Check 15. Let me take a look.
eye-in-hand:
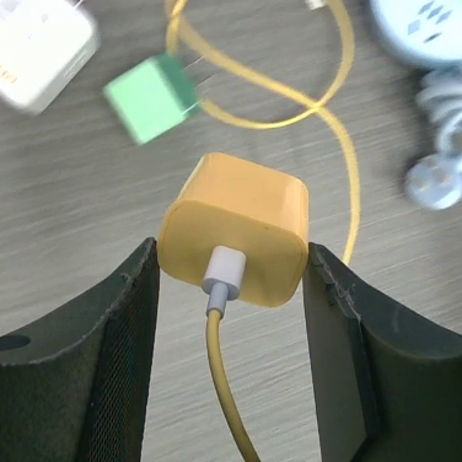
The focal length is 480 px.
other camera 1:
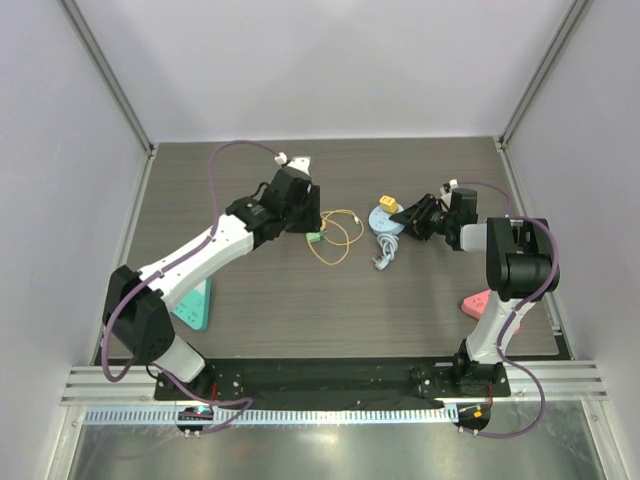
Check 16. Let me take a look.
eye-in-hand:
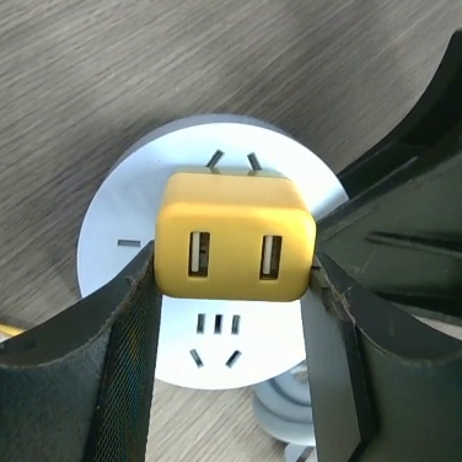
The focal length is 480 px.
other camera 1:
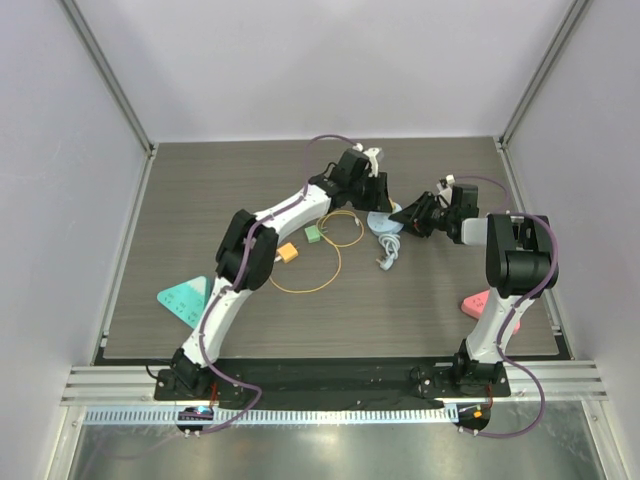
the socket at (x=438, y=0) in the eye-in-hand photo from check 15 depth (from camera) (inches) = 12
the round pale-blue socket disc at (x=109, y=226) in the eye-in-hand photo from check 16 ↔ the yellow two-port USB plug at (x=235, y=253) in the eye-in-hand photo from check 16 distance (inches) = 2
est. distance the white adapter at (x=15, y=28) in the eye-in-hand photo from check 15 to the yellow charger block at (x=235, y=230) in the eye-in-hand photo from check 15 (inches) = 7
